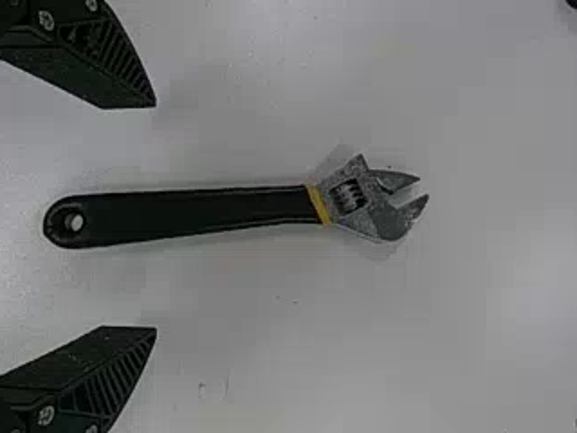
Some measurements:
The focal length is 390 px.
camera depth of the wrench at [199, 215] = 19 cm
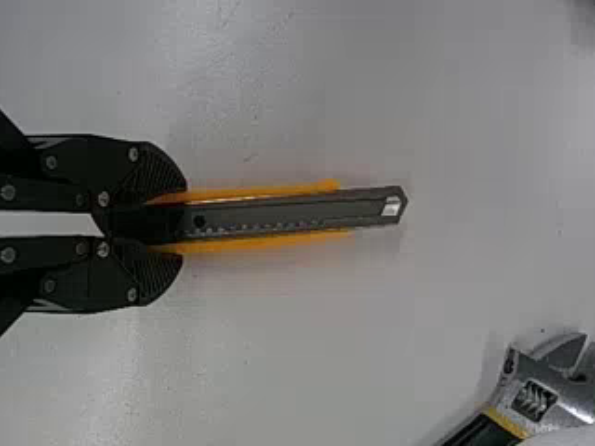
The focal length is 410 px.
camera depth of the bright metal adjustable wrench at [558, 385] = 19 cm
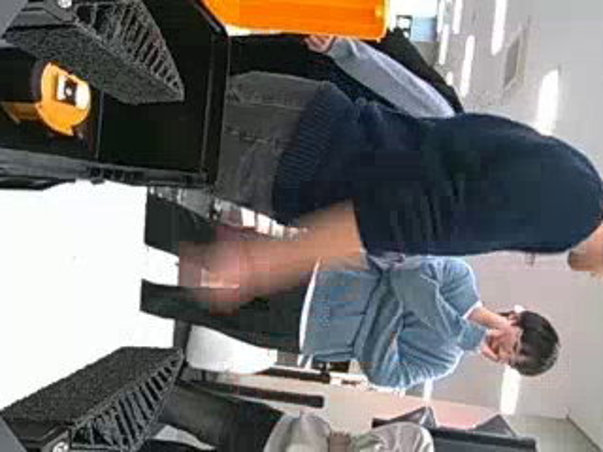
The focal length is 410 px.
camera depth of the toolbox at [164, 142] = 48 cm
